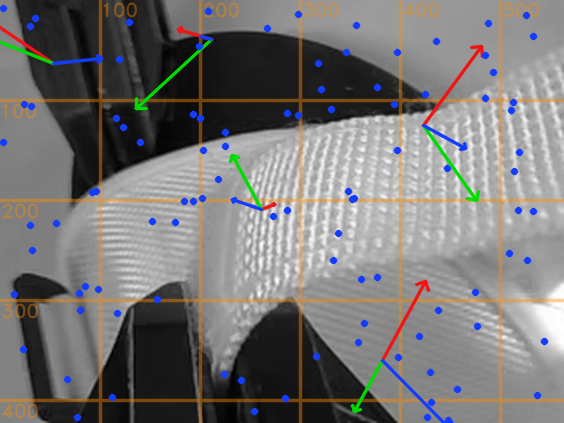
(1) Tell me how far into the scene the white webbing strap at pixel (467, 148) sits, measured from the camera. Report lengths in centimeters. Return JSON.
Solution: {"estimate_cm": 7.3}
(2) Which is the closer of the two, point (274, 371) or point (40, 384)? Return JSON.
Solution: {"estimate": "point (274, 371)"}
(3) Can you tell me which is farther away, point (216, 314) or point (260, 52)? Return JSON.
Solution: {"estimate": "point (260, 52)"}
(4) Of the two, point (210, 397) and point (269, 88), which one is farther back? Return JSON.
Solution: {"estimate": "point (269, 88)"}
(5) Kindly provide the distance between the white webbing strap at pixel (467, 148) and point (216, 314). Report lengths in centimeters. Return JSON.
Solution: {"estimate_cm": 2.8}
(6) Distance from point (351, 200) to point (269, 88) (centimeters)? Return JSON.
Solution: {"estimate_cm": 10.8}
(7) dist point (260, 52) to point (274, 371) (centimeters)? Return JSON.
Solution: {"estimate_cm": 12.2}
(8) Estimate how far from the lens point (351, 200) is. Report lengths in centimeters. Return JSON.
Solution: {"estimate_cm": 7.5}
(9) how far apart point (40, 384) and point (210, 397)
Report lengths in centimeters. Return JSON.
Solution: {"estimate_cm": 7.0}
